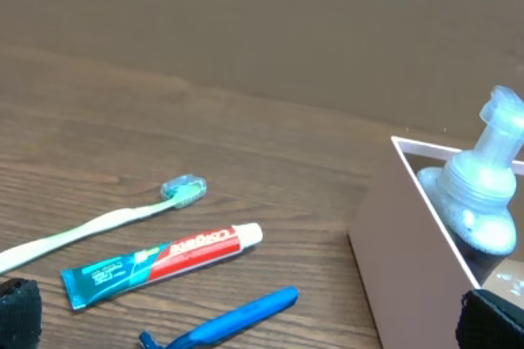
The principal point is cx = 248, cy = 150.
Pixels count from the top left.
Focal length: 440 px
**Question:** Express the location of the bottle relative to the camera as a 3D vector in meters, with the axes being x right, y down, z forward.
**Answer:** (0.135, 0.023, 0.266)

**Question:** Please report the offset of the blue handle from the fingertips as a signed x, y, z triple in meters along the camera axes x right, y down, z forward.
**Answer:** (0.011, 0.071, 0.195)

